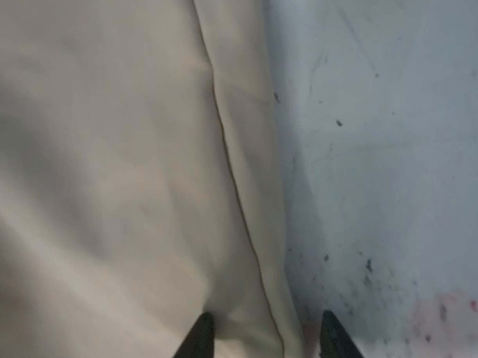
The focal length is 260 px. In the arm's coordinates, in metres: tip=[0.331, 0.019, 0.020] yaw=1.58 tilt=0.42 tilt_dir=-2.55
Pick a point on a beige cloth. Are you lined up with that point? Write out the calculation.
Beige cloth: at (83, 216)
Where the gripper would land: (259, 325)
Offset right in the image ≈ -0.060 m
Offset up in the image ≈ 0.037 m
Image right, in the arm's axes = (cos(yaw), sin(yaw)) = (cos(1.58), sin(1.58)) = (-0.009, 1.000)
Image up, in the arm's axes = (-sin(yaw), cos(yaw)) = (-1.000, -0.009)
Move = offset right × image right + offset up × image up = -0.060 × (-0.009, 1.000) + 0.037 × (-1.000, -0.009) = (-0.036, -0.060) m
New position = tip + move = (0.331, 0.019) + (-0.036, -0.060) = (0.295, -0.041) m
Distance to move = √((-0.036)² + (-0.060)²) = 0.070 m
Lined up (within 0.02 m)? 0.070 ≥ 0.02, so no
